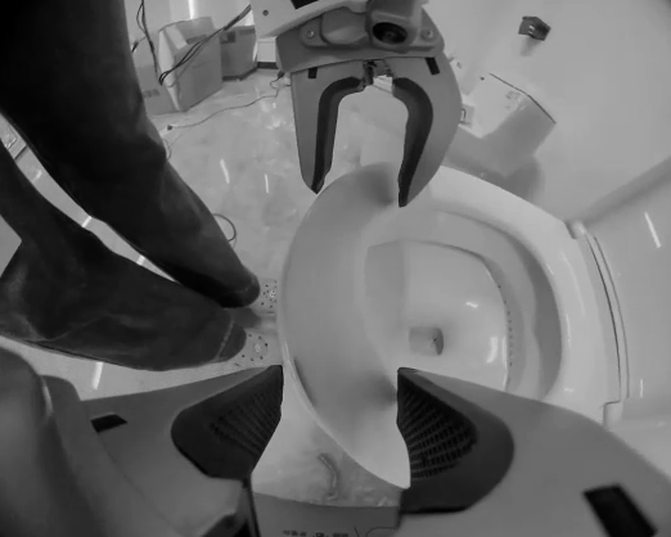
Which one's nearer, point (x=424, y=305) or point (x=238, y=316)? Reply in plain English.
Point (x=424, y=305) is closest.
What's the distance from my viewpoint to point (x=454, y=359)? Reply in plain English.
Somewhere near 0.340 meters.
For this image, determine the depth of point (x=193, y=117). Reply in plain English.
Approximately 0.966 meters.
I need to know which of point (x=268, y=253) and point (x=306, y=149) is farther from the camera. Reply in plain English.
Point (x=268, y=253) is more distant.
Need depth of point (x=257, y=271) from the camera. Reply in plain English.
Somewhere near 0.600 meters.
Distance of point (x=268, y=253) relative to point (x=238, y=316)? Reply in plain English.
It's about 0.230 meters.
